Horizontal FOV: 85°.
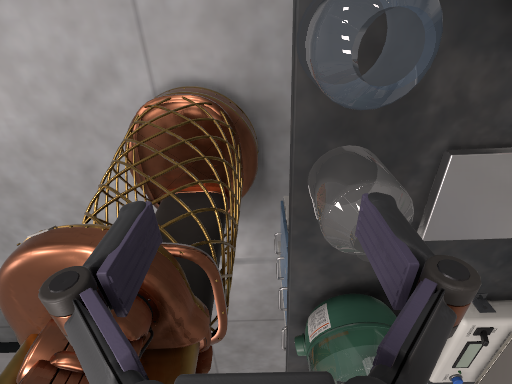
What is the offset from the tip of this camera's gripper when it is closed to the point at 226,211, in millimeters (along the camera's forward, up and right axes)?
(658, -43, -84)

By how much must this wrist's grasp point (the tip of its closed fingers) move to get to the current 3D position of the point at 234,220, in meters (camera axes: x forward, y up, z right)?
(0.758, -0.079, -0.069)

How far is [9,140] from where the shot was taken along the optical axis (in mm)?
1311

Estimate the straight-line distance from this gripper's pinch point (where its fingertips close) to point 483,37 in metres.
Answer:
0.388

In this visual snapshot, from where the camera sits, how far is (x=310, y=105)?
37.6cm

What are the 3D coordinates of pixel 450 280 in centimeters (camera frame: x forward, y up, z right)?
(8.3, -2.6, 5.8)

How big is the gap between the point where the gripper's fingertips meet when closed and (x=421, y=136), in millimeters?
364

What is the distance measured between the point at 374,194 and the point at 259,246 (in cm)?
156.5

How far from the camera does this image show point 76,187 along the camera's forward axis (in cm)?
144.4

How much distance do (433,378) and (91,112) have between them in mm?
1505

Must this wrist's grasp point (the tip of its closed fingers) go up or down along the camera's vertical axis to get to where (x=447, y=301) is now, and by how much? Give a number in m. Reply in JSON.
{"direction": "down", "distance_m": 0.021}

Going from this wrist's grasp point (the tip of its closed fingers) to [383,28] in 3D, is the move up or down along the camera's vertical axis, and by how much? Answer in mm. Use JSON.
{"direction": "up", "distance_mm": 204}

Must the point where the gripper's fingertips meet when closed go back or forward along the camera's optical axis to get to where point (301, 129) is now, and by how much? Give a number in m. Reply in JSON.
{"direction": "forward", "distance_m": 0.257}

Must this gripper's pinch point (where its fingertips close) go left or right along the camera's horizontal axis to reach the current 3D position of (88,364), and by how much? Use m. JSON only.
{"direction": "left", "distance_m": 0.046}

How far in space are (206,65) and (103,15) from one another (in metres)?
0.408

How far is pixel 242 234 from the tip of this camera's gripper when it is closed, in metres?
1.491

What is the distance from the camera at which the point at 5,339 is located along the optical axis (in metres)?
2.158

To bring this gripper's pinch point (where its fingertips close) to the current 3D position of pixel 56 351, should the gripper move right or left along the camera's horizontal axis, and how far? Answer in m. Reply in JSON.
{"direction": "left", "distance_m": 0.288}

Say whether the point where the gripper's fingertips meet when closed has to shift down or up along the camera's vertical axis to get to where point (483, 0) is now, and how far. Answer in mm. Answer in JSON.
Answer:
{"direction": "up", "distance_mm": 227}

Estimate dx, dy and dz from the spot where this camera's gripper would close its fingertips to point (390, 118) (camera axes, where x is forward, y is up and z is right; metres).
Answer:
(0.249, 0.113, 0.184)
